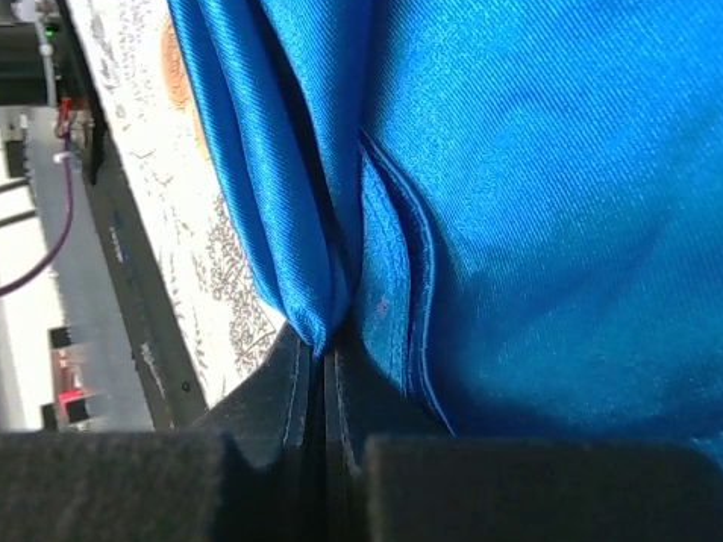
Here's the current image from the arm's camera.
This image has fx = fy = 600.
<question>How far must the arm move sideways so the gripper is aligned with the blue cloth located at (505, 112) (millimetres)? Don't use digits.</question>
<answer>thirty millimetres to the right</answer>
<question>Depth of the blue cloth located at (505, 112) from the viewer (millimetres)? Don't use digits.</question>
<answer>ninety-three millimetres</answer>
